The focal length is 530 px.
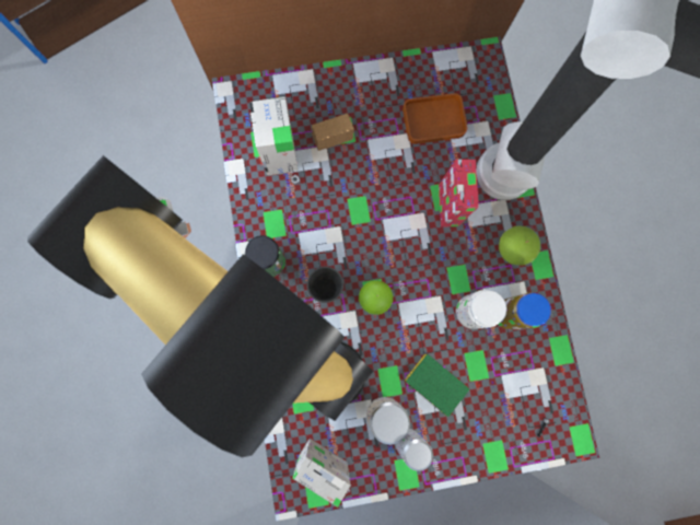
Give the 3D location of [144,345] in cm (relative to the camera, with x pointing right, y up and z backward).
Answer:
(-74.9, -30.1, -191.7)

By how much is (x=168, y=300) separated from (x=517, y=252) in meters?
0.81

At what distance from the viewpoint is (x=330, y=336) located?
14.62 inches

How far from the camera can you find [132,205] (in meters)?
0.51

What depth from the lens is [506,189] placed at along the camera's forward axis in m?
1.11

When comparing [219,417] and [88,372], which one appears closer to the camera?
[219,417]

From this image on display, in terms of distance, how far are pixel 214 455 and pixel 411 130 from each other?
1.35 metres

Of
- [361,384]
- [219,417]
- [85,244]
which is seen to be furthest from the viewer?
[361,384]

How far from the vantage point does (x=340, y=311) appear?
3.600 feet

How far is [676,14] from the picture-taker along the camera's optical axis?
587 mm

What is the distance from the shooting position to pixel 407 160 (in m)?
1.15

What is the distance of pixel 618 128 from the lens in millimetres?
2112

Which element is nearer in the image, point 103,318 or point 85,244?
point 85,244

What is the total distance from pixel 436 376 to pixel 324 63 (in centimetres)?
72.7

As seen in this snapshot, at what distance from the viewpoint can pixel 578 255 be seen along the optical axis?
2025mm

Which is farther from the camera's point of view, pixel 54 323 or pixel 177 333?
pixel 54 323

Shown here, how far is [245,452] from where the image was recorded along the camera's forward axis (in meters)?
0.36

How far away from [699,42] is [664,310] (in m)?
1.68

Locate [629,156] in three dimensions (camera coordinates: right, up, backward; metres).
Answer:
(1.115, 0.421, -2.095)

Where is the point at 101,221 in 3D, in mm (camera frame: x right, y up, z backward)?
(-232, 38, -489)

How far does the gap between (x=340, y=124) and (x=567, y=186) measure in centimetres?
130.4

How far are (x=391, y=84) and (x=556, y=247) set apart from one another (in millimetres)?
1153

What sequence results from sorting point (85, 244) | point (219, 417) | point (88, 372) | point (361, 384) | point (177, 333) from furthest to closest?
1. point (88, 372)
2. point (361, 384)
3. point (85, 244)
4. point (177, 333)
5. point (219, 417)
